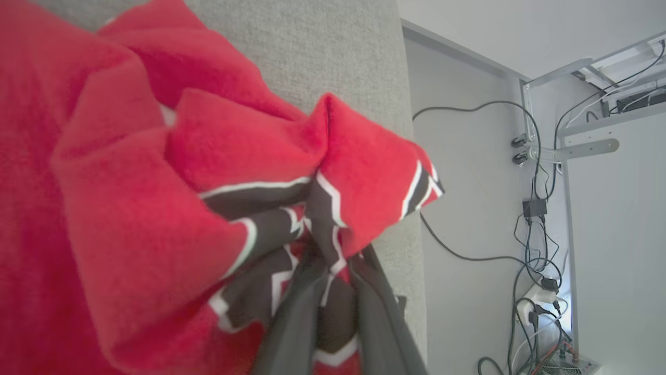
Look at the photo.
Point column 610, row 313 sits 70 centimetres from the camera.
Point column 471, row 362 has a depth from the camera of 61 centimetres.
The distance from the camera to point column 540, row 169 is 84 centimetres.
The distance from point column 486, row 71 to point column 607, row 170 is 46 centimetres.
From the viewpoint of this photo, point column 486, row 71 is 79 centimetres away.
